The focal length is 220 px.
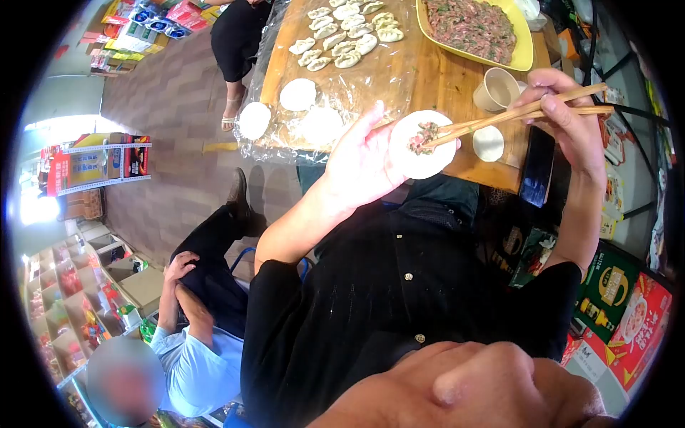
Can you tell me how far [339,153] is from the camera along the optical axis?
22.4cm

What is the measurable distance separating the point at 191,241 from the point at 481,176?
0.996m

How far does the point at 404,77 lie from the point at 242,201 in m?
0.944

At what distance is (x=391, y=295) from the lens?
0.817 ft

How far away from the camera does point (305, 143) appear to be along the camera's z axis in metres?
0.412

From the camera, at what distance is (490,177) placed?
357 mm

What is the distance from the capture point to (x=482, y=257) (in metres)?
0.987

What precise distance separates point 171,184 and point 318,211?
5.531 ft

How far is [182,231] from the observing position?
4.391ft

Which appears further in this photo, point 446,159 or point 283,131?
point 283,131

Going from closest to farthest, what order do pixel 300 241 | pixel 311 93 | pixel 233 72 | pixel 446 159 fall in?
pixel 446 159, pixel 300 241, pixel 311 93, pixel 233 72

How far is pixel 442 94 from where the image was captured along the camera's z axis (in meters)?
0.341

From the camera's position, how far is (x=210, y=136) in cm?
117.6

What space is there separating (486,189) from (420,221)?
0.697 meters

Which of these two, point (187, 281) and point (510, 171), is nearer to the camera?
point (510, 171)

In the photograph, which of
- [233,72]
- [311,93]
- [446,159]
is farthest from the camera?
[233,72]

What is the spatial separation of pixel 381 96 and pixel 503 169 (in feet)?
0.920

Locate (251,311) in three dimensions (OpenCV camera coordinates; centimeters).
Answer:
(-14.2, 13.9, 28.2)

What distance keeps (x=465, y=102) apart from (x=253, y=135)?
1.419 feet

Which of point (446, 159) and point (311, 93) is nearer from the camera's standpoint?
point (446, 159)

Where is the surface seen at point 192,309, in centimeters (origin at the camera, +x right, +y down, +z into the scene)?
(-50.6, 29.7, 53.6)

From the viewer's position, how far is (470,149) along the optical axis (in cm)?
35.3

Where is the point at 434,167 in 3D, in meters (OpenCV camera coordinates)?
(0.095, -0.056, 0.223)
